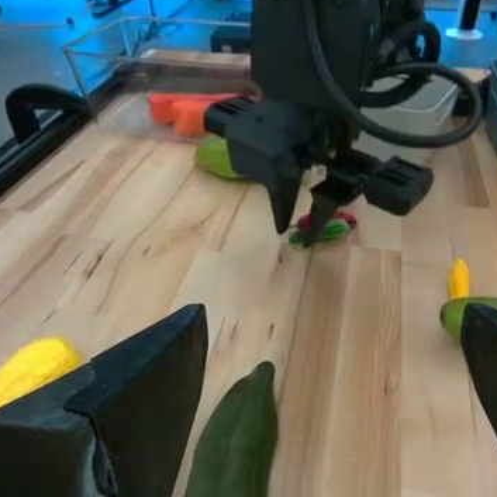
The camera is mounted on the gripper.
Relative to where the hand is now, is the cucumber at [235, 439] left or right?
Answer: Left.
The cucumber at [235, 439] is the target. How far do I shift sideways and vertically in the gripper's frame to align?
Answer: Go 0.041 meters left and 0.123 meters down.
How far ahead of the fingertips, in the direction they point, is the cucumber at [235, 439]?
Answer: Around 0.096 meters to go.
